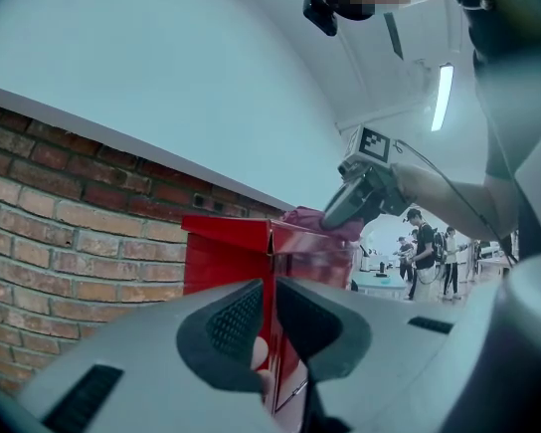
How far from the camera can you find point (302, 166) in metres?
0.771

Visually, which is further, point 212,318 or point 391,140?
point 391,140

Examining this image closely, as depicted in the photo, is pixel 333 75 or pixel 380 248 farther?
pixel 380 248

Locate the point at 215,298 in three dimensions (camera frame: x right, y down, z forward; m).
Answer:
(-0.031, 0.046, 0.076)

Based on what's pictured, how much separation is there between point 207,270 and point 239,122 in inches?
18.01

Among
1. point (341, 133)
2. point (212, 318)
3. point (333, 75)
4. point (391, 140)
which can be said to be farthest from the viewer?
point (341, 133)

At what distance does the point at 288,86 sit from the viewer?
76.7 cm

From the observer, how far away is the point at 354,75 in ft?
4.103

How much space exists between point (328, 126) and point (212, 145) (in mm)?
1549

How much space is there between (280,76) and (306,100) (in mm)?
382

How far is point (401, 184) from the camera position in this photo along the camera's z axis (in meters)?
0.205

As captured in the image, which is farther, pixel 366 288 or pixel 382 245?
pixel 382 245

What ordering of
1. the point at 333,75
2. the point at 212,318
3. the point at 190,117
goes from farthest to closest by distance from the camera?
the point at 333,75 > the point at 190,117 > the point at 212,318

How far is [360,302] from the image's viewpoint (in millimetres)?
65

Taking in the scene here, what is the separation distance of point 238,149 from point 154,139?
238 mm

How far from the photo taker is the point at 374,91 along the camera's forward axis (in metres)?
1.396

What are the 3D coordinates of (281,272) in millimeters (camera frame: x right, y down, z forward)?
(10, 48, 125)

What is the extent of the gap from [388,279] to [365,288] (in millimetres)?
553

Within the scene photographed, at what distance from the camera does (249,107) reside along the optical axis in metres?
0.468

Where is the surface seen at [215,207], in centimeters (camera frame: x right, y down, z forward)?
(-19.9, -3.1, 51.6)

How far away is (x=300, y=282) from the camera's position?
102mm

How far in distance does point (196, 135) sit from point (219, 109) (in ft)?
0.433

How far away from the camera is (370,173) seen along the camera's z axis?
20.6 cm
